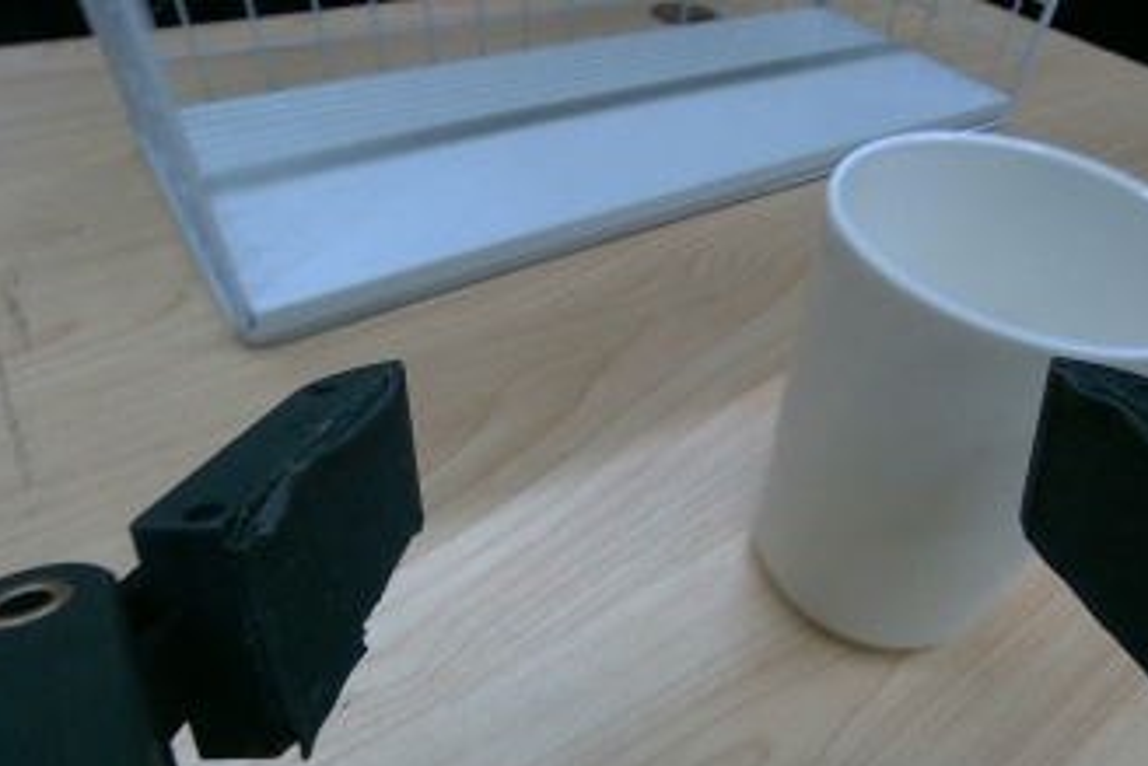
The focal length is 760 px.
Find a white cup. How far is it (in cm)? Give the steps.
Position in the image: (1009, 257)
Edges: (764, 561), (1103, 170)
Size in the image = √((1103 − 764)² + (561 − 170)²) = 517 px
Real size ≈ 11.6 cm
Depth = focal length × real size / size in the image = 760 × 11.6 / 517 = 17.1 cm
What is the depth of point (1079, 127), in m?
0.43
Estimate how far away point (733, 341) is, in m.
0.27
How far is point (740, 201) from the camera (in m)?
0.33
